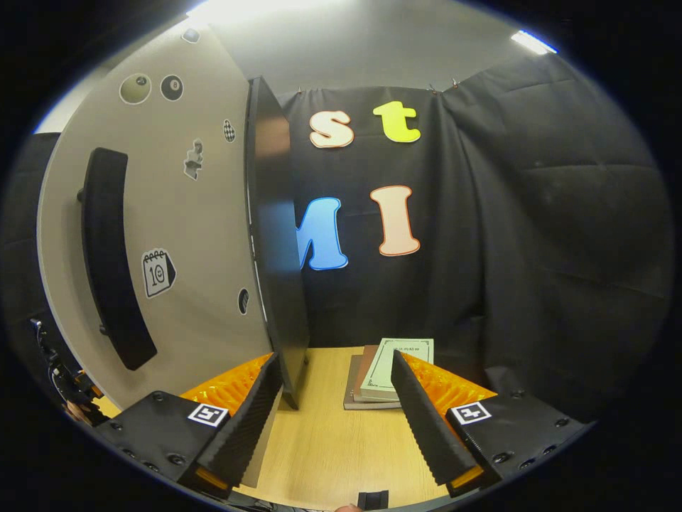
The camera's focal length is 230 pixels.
Depth of the spot at (393, 418) from the viewer?
a. 34.3 inches
b. 23.4 inches
c. 16.0 inches
c. 16.0 inches

Figure out the depth difference between the spot at (469, 180) and the closer spot at (352, 393)
a. 15.0 inches
b. 7.6 inches
b. 7.6 inches

What's the depth to the spot at (447, 146)?
a. 115.2 inches
b. 57.4 inches
c. 28.6 inches
c. 28.6 inches

How far from the camera would you say the spot at (374, 373) is?
a. 19.9 inches
b. 36.1 inches
c. 65.4 inches
d. 118.5 inches
a. 19.9 inches

Find the distance between the spot at (506, 342) and the spot at (352, 393).
a. 14.5 inches
b. 36.5 inches
c. 23.0 inches
c. 23.0 inches

Estimate the distance between the camera and the spot at (363, 198).
a. 114.2 inches
b. 49.0 inches
c. 74.8 inches
d. 32.0 inches
d. 32.0 inches

